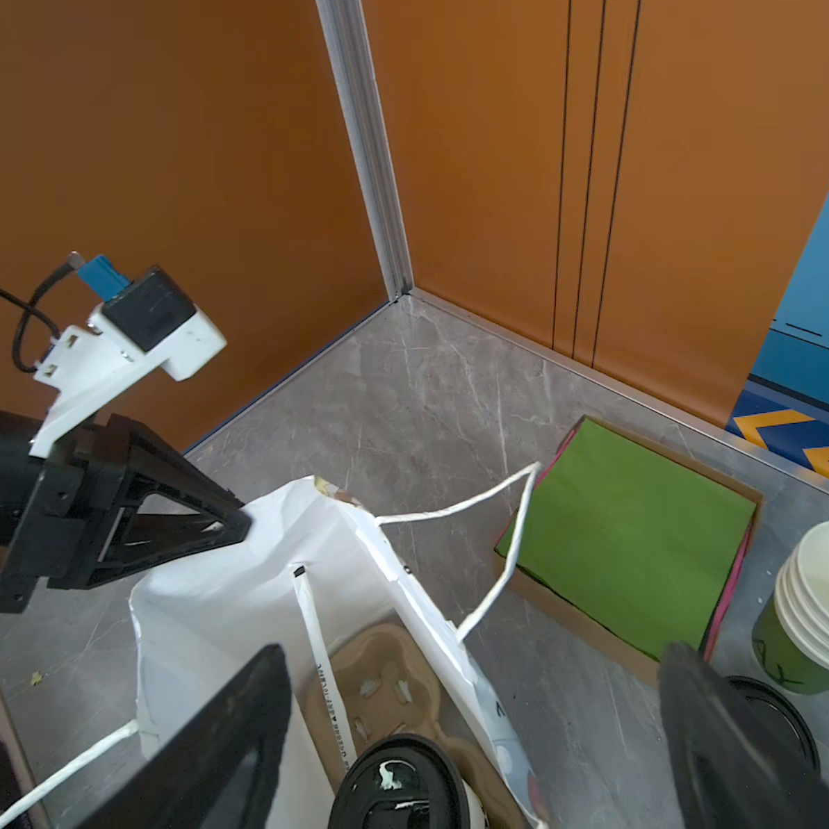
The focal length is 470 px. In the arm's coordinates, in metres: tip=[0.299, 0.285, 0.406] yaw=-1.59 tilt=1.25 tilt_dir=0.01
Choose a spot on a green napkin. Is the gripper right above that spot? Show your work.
Green napkin: pixel (631, 530)
Spot straight below the gripper: (503, 776)
Gap right in the picture ≈ 0.132 m
Gap up in the picture ≈ 0.228 m
Picture right, in the arm's axes = (cos(yaw), sin(yaw)) = (cos(-1.59), sin(-1.59)) = (-0.019, -1.000)
Picture up, in the arm's axes = (-sin(yaw), cos(yaw)) = (1.000, -0.019)
Move = gap right * picture right + gap up * picture up = 0.132 * (-0.019, -1.000) + 0.228 * (1.000, -0.019) = (0.225, -0.136) m
Goal = tip + move = (0.299, 0.285) + (0.225, -0.136) = (0.524, 0.149) m
Distance to move = sqrt(0.225^2 + (-0.136)^2) = 0.263 m
Lined up (within 0.02 m)? 0.263 >= 0.02, so no
